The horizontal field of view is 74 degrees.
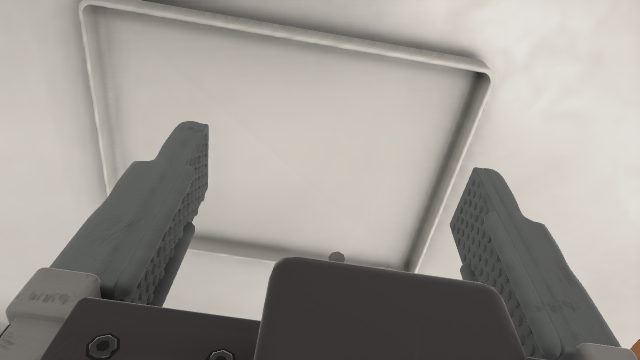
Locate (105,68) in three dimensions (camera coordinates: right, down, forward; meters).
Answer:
(-0.136, -0.071, 0.269)

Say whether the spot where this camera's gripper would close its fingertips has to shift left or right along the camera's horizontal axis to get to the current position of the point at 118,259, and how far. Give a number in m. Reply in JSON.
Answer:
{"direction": "left", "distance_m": 0.050}

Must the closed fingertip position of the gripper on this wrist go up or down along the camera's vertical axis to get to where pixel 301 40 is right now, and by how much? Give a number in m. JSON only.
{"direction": "up", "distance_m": 0.078}

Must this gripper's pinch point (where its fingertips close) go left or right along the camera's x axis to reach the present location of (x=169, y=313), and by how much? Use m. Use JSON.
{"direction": "left", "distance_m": 0.031}

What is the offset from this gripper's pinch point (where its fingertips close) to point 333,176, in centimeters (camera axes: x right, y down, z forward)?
(0.4, -0.2, 15.1)

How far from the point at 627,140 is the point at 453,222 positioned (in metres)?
0.202

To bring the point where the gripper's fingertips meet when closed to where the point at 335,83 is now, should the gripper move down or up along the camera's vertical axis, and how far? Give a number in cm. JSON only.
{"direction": "up", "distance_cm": 6.0}

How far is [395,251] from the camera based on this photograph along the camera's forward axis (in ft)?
1.137

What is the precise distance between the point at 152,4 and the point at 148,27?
17mm

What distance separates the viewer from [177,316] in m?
0.070

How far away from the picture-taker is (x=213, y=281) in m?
0.381

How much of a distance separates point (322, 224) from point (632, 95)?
225 mm

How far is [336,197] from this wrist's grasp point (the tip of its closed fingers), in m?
0.162

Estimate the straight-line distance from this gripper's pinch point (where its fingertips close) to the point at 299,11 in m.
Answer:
0.135

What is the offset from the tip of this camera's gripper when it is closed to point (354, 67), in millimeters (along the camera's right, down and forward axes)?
(15, -69, 105)

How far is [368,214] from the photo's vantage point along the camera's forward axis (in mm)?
327

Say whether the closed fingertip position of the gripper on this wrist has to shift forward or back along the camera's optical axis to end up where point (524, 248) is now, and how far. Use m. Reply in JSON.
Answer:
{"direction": "back", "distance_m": 0.041}

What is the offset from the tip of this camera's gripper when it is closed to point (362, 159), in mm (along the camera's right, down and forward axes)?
(24, -13, 141)

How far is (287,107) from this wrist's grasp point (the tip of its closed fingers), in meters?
0.134

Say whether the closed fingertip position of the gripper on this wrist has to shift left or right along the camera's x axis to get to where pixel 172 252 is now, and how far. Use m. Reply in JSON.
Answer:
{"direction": "left", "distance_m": 0.049}
